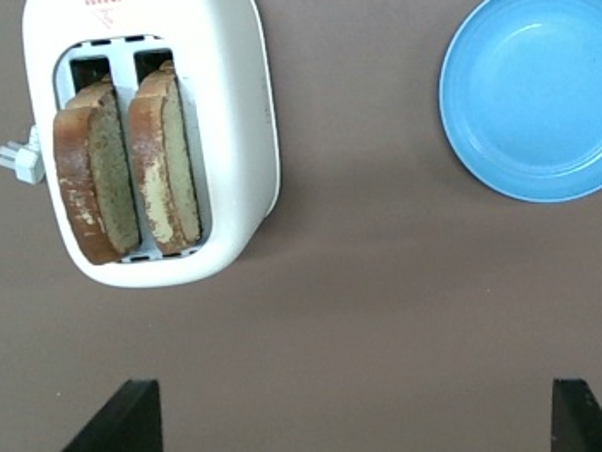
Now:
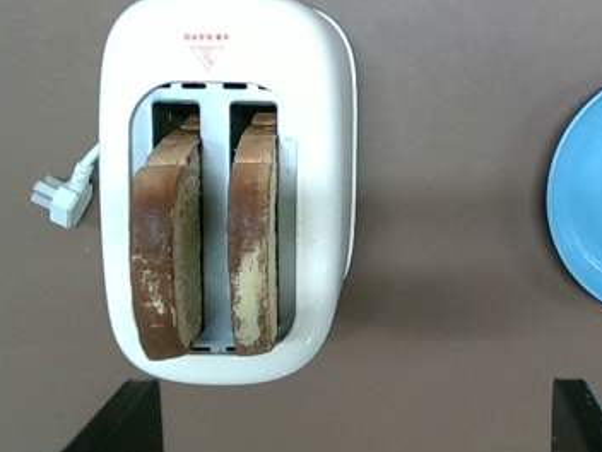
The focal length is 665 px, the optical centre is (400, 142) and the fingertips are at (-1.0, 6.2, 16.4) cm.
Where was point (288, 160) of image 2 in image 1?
[188, 95]
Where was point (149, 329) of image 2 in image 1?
[84, 237]
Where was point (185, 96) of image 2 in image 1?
[95, 52]
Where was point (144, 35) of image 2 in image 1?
[52, 4]
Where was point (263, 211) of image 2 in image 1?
[157, 133]
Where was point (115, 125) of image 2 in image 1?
[41, 84]
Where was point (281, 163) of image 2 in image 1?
[182, 98]
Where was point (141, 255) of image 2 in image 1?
[66, 179]
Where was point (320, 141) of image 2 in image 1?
[213, 75]
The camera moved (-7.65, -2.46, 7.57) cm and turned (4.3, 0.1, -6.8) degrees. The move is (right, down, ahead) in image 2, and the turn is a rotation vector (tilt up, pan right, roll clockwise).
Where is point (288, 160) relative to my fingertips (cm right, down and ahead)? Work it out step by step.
In image 1: (188, 95)
Lens distortion: small
With the camera's turn undone = (188, 95) rotated by (-4.3, -0.1, 6.8) degrees = (192, 120)
Parallax in x = 192 - 288 = -96 px
Pixels from centre = 192 - 400 = -208 px
Depth = (focal length · move right - pixels from centre · move ahead) / parallax = (665 · (-7.65) - (-208) · 7.57) / (-96) = (-5087.25 - (-1574.56)) / (-96) = -3512.69 / (-96) = 36.6 cm
Right of the camera = (x - centre x) · depth / focal length = (288 - 400) · 36.6 / 665 = -6.2 cm
Down from the camera = (y - centre y) · depth / focal length = (160 - 142) · 36.6 / 665 = 1.0 cm
Offset = (right, down, depth) - fingertips = (-6.2, 1.0, 36.6) - (-1.0, 6.2, 16.4) = (-5.2, -5.2, 20.2) cm
Would the fingertips close on that exact spot? no
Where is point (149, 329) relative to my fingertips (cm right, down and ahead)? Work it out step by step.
In image 1: (84, 237)
Lens distortion: small
With the camera's turn undone = (84, 237) rotated by (-4.3, -0.1, 6.8) degrees = (67, 250)
Parallax in x = 67 - 149 = -82 px
Pixels from centre = 67 - 400 = -333 px
Depth = (focal length · move right - pixels from centre · move ahead) / parallax = (665 · (-7.65) - (-333) · 7.57) / (-82) = (-5087.25 - (-2520.81)) / (-82) = -2566.44 / (-82) = 31.3 cm
Right of the camera = (x - centre x) · depth / focal length = (149 - 400) · 31.3 / 665 = -11.8 cm
Down from the camera = (y - centre y) · depth / focal length = (329 - 142) · 31.3 / 665 = 8.8 cm
Offset = (right, down, depth) - fingertips = (-11.8, 8.8, 31.3) - (-1.0, 6.2, 16.4) = (-10.8, 2.6, 14.9) cm
Would the fingertips close on that exact spot? no
